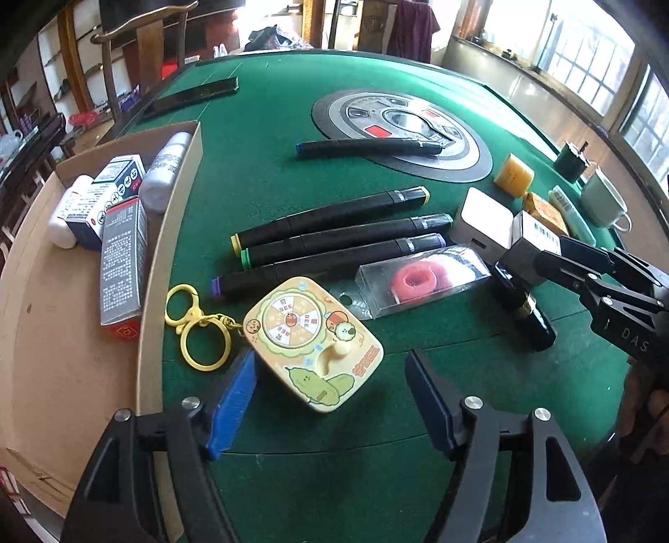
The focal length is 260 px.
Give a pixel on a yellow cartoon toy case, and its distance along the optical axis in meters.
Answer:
[314,338], 0.114 meters

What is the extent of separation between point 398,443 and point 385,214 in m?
0.15

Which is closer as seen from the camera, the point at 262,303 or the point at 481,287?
the point at 262,303

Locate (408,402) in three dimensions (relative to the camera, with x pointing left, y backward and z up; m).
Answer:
(-0.040, -0.123, -0.064)

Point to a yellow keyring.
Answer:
(197, 330)

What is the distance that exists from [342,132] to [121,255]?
0.748 feet

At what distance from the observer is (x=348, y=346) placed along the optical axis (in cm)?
11.3

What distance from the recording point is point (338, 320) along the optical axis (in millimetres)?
120

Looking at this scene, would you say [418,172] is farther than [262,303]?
Yes

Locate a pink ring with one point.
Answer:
(418, 280)

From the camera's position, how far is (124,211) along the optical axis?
0.412 feet

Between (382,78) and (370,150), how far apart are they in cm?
29.2

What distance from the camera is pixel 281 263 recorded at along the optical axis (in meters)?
0.14

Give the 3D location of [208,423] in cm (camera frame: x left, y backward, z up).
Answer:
(3.7, -6.2, -4.2)

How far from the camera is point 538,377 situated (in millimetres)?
132

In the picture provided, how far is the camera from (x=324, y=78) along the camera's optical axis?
12.84 inches

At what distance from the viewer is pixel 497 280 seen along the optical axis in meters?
0.15

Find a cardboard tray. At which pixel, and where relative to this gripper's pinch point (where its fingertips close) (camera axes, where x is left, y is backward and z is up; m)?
(167, 234), offset (0.099, -0.001, 0.064)

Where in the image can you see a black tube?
[527,309]

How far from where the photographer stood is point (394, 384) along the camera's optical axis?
127 millimetres

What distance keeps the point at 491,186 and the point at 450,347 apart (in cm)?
19.0

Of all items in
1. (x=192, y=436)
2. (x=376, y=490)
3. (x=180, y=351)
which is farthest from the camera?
(x=180, y=351)
